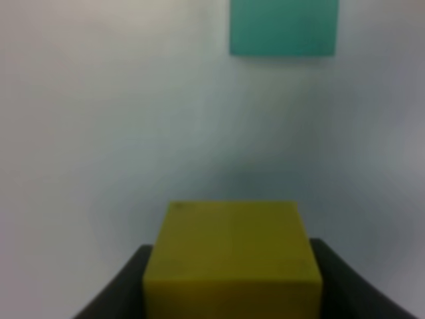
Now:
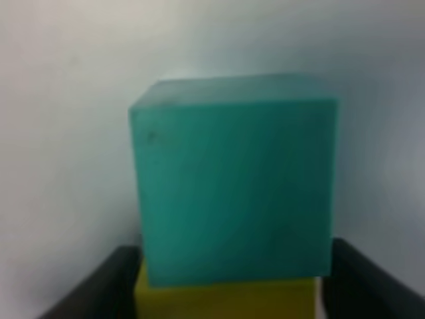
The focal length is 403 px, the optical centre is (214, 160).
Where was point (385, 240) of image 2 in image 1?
[390, 161]
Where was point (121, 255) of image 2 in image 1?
on the gripper
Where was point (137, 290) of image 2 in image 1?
on the gripper
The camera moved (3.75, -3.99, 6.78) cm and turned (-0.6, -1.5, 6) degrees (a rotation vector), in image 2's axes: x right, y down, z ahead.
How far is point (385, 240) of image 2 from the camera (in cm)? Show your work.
In image 1: (390, 161)
Lens distortion: small
With the camera's turn undone = (390, 161) rotated by (0.6, 1.5, -6) degrees = (402, 138)
Disparity in y = 138 - 240 = -102 px
Pixels from centre = 138 - 160 = -22 px
Depth = (focal length · move down - pixels from centre · move ahead) / disparity = (403 · (-3.99) - (-22) · 6.78) / (-102) = (-1607.97 - (-149.16)) / (-102) = -1458.81 / (-102) = 14.3 cm
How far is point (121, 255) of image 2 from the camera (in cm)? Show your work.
In image 1: it moves with the camera, so can't triangulate
Estimated depth ≈ 10.7 cm
